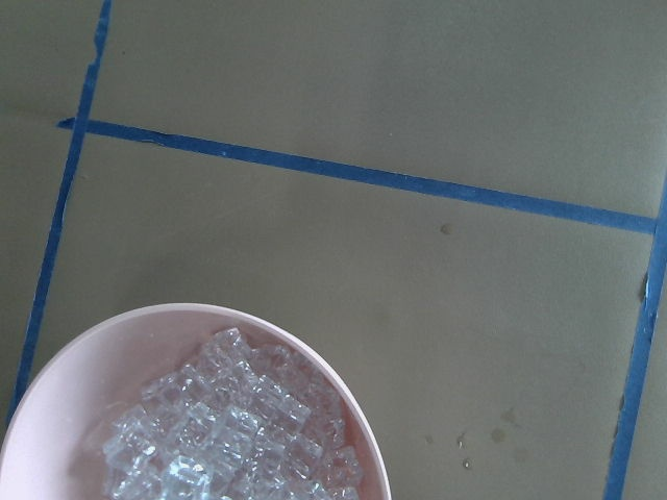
### Locate any ice and estimate the distance from the camera (metres). If something is missing from the image, reply "unknown".
(x=230, y=438), 0.28 meters

### Please determine how far apart the point at (x=569, y=74) and the point at (x=248, y=219) are. Report lengths in metres. A rough figure will do.
0.23

### At what distance from the camera does the point at (x=46, y=63) appear in metres? A rough figure will do.
0.36

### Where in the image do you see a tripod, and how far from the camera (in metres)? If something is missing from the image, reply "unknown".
unknown

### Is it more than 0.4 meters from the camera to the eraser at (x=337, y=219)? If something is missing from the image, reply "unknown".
unknown

